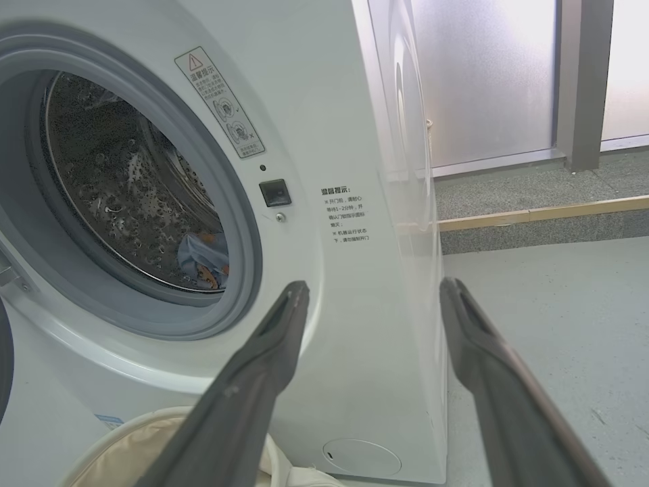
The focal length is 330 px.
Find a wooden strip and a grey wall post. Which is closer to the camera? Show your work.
Wooden strip: pixel (554, 212), depth ≈ 91.3 cm
Grey wall post: pixel (583, 120), depth ≈ 100.4 cm
Comparison: 91.3 < 100.4
Closer: wooden strip
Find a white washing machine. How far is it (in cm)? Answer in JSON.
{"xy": [199, 126], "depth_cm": 26.2}
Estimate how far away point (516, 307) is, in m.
0.782
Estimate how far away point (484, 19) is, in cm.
101.4
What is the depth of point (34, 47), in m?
0.249
